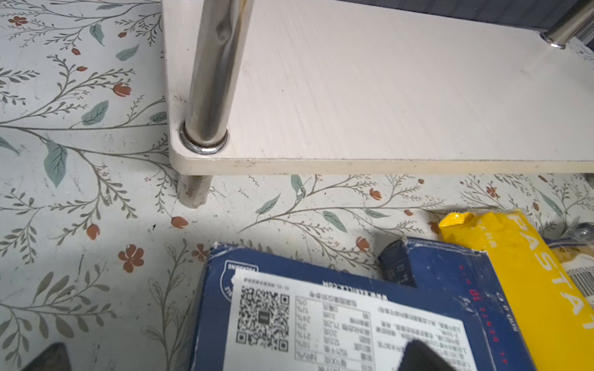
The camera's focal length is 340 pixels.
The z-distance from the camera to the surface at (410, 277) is 24.3 centimeters.
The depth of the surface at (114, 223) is 21.2 centimeters.
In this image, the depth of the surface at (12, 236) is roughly 18.2 centimeters.
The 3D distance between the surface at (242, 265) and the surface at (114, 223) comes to 11.6 centimeters.
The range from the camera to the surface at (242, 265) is 15.2 centimeters.
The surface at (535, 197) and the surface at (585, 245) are 7.2 centimeters apart.
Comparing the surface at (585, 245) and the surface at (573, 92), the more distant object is the surface at (573, 92).
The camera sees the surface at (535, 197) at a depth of 39.9 centimeters.
